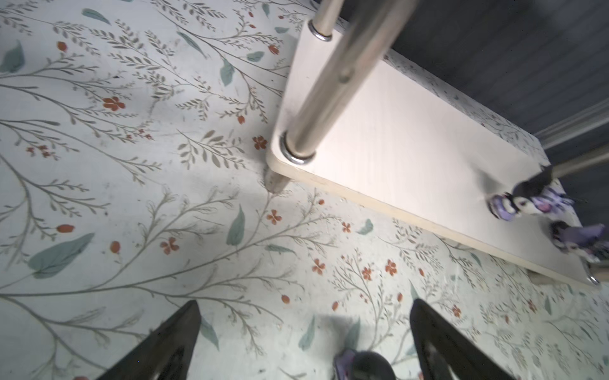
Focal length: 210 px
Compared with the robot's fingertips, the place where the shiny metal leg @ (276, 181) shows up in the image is higher.
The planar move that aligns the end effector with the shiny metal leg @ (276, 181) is 2.4 cm left and 0.6 cm up.
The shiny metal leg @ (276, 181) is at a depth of 19.7 cm.
